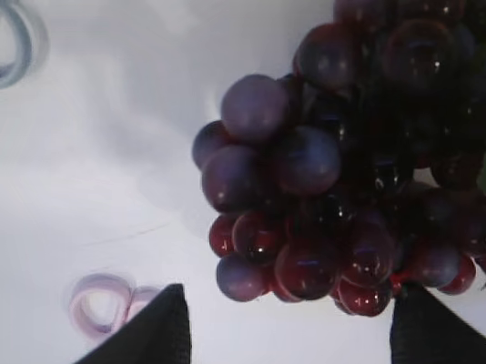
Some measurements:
Q: How far are the gripper fingertips from the pink scissors located at (130, 300) (centimetres)? Digits only.
A: 12.4
